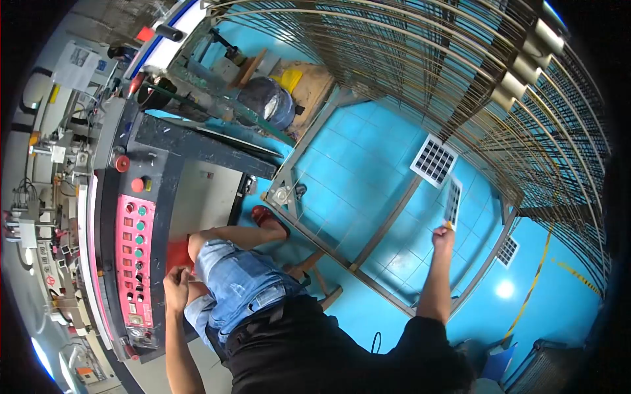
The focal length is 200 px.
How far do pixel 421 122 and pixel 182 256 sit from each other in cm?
117.3

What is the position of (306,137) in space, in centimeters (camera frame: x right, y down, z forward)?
(-2.1, -30.7, 88.2)

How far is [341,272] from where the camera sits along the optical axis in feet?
3.33

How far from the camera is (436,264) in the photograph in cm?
45.8

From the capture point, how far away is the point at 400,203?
739 mm

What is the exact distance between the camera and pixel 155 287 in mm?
488

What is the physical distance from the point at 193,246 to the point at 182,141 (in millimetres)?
368

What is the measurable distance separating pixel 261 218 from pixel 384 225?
65.6cm

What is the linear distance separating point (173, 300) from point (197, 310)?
0.22m

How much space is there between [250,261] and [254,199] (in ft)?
2.39

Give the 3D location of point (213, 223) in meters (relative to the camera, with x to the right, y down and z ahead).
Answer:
(-0.490, 0.094, 0.928)

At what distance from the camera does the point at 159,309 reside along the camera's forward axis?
1.665ft

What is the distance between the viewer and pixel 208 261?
49.2 centimetres

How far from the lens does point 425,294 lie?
0.41 m

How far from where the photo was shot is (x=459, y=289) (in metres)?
0.62

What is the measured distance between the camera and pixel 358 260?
0.76m

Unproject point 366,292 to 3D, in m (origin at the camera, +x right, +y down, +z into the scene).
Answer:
(0.306, 0.475, 0.995)
